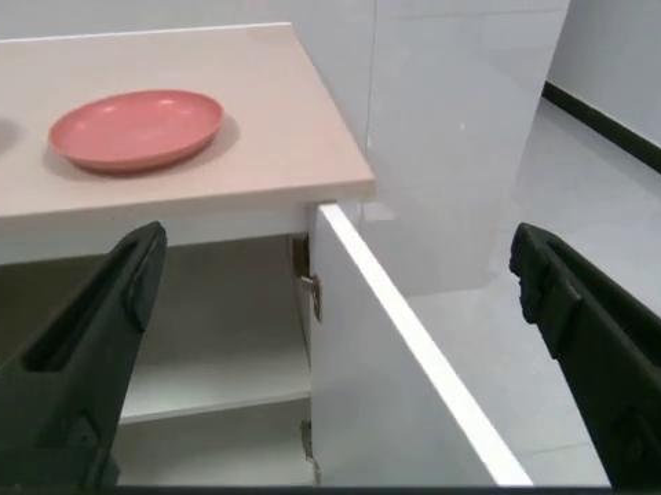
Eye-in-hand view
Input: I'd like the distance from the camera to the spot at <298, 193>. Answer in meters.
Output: 0.371 m
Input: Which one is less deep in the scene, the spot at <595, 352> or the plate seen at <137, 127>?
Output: the spot at <595, 352>
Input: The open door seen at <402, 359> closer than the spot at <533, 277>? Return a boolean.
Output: false
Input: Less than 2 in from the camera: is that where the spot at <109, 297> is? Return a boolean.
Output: false
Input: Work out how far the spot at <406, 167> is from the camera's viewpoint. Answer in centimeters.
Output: 110.6 cm
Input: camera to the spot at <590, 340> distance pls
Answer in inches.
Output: 3.7 in
